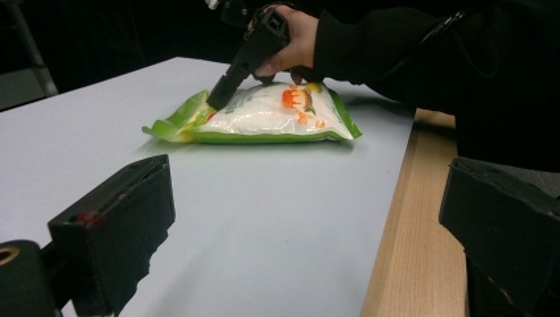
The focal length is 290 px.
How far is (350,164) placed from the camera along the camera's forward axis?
28.2cm

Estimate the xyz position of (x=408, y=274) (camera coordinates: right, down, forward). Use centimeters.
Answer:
(8.9, 8.0, 19.7)

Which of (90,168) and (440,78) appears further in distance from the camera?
(440,78)

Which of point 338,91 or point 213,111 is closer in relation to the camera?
point 213,111

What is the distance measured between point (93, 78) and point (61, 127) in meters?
2.08

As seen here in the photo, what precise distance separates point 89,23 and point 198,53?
1084mm

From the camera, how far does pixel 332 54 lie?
1.103 ft

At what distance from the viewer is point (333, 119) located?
1.035 feet

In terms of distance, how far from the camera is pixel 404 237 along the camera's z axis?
22.5 centimetres

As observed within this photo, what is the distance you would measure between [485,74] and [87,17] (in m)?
2.31

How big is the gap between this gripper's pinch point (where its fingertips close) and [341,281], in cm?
9.5

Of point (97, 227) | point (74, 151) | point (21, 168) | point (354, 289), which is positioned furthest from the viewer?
point (74, 151)

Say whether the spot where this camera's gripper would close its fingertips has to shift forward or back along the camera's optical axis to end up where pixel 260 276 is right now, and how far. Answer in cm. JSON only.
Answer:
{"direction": "forward", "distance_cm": 6.4}

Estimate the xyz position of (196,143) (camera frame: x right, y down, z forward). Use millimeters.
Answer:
(-93, -17, 318)

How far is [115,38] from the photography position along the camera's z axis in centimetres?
167.0

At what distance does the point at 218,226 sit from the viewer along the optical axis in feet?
0.70

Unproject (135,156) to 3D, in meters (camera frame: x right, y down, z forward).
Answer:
(-0.150, -0.002, 0.295)

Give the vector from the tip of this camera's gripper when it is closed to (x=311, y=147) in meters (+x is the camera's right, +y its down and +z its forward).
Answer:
(0.024, -0.020, 0.197)

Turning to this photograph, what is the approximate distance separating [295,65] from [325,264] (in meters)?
0.25

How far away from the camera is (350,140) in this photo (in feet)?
1.06

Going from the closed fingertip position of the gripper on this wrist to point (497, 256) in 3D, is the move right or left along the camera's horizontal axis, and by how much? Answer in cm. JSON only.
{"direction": "right", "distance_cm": 4.6}

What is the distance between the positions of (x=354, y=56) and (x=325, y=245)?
0.23 metres

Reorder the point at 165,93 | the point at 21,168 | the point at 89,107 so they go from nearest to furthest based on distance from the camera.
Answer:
the point at 21,168
the point at 89,107
the point at 165,93

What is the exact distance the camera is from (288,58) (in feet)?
1.12

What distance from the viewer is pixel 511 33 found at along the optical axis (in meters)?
0.27

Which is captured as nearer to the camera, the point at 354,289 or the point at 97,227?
the point at 97,227

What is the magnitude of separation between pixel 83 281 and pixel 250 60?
30.3 cm
